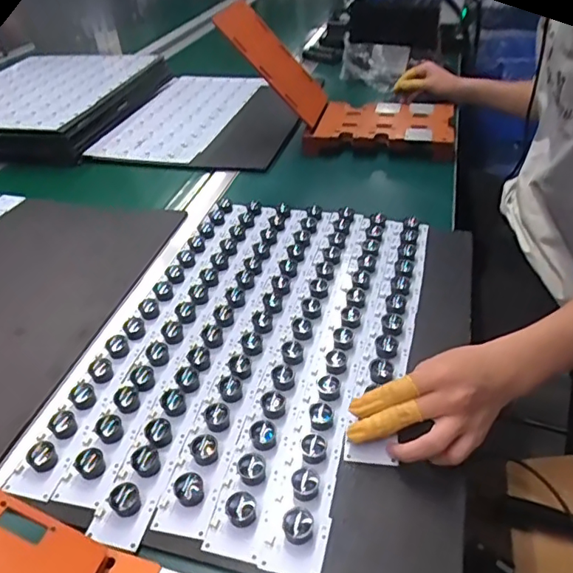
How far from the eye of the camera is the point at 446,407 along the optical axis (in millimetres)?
424

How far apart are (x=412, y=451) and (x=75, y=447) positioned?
285 millimetres

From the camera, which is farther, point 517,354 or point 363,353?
point 363,353

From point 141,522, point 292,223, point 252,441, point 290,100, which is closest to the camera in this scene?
point 141,522

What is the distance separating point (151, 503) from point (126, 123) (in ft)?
2.818

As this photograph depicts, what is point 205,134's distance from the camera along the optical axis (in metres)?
1.003

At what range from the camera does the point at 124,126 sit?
107.2 centimetres

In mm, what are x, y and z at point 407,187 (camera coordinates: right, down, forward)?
(186, -152, 828)

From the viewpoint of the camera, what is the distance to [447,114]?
0.914 m

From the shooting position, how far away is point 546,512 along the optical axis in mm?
933

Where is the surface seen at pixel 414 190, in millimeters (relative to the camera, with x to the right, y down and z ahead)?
(195, -147, 818)

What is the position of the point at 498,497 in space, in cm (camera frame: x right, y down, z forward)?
(37.4, 37.3, 95.0)

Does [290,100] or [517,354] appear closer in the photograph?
[517,354]

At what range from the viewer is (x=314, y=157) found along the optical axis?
0.922 metres

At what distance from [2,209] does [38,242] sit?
0.315ft

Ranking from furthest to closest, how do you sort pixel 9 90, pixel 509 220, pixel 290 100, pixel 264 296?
1. pixel 9 90
2. pixel 509 220
3. pixel 290 100
4. pixel 264 296

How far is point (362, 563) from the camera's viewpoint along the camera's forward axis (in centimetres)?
37.8

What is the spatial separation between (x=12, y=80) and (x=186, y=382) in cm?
101.3

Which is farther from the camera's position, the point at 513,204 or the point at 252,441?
the point at 513,204

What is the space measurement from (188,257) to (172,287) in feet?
0.182

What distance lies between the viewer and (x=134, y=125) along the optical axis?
106.5 cm

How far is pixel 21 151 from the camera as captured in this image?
95.2cm

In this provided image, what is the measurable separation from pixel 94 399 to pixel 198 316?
14.2 cm
